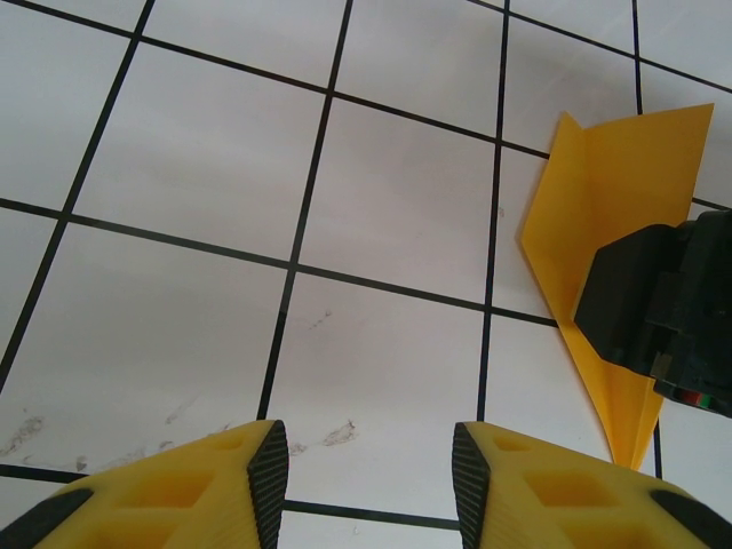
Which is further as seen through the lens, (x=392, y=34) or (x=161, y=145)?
(x=392, y=34)

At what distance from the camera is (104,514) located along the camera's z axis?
0.06 m

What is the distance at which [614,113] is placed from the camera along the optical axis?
28.8 cm

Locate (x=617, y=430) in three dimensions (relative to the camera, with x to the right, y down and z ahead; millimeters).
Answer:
(127, 77, 225)

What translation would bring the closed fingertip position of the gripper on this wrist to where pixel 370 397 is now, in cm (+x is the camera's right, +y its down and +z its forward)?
(0.1, 2.0, 10.9)

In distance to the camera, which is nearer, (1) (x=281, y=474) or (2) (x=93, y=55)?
(1) (x=281, y=474)

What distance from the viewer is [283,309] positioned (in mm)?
204

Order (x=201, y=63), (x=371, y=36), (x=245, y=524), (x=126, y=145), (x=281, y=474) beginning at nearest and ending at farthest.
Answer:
(x=245, y=524)
(x=281, y=474)
(x=126, y=145)
(x=201, y=63)
(x=371, y=36)

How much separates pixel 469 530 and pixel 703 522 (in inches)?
1.58

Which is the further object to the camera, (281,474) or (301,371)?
(301,371)

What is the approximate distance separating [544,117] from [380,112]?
105mm

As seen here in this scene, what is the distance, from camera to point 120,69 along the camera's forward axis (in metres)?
0.22

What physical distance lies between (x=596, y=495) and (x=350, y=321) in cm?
14.9

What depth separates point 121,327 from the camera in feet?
0.61

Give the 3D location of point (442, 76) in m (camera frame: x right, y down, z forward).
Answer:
(0.046, -0.117, 0.263)

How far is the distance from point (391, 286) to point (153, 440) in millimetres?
121

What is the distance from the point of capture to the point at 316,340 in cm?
20.4

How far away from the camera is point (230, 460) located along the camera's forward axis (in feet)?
0.24

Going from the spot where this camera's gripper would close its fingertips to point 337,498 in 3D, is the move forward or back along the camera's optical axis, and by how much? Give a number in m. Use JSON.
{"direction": "forward", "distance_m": 0.094}

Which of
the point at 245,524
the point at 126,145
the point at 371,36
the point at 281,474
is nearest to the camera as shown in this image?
the point at 245,524

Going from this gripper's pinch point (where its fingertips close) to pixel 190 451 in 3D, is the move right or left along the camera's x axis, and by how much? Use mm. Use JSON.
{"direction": "left", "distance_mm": 31}

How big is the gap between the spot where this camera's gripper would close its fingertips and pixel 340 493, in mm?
111

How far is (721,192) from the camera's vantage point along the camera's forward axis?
0.29 meters

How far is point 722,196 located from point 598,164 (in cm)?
9.8

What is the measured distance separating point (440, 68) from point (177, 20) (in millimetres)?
146

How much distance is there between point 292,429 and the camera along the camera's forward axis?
0.627ft

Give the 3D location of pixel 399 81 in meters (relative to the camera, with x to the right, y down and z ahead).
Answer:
(0.020, -0.110, 0.254)
